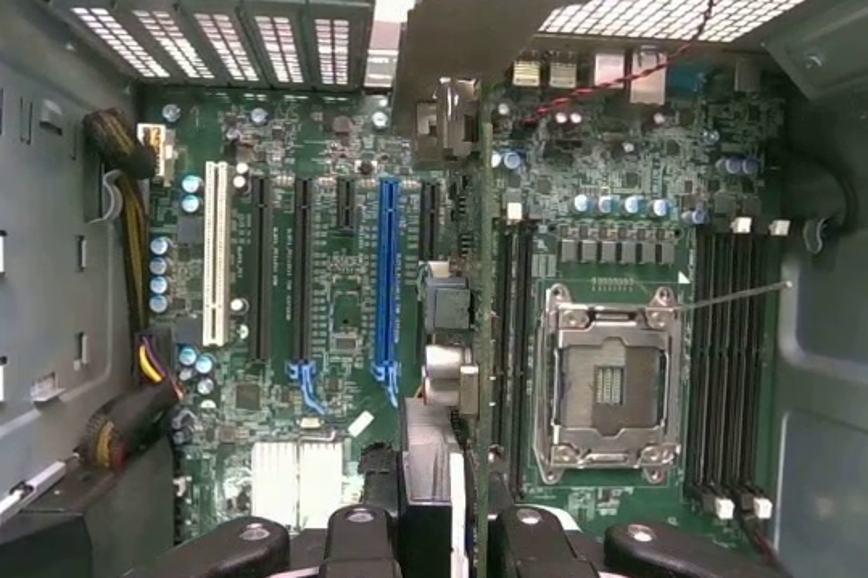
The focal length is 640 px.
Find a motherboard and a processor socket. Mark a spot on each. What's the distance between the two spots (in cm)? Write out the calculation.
Motherboard: pixel (319, 264), depth ~ 31.2 cm
Processor socket: pixel (606, 374), depth ~ 32.4 cm
Offset across the image ~ 15.5 cm
Depth offset = 32.4 - 31.2 = 1.2 cm
Straight-line distance = sqrt(offset across the image**2 + depth offset**2) = sqrt(15.5**2 + 1.2**2) = 15.5 cm
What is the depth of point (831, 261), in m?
0.302
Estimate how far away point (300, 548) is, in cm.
10.7
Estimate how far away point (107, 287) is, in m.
0.276
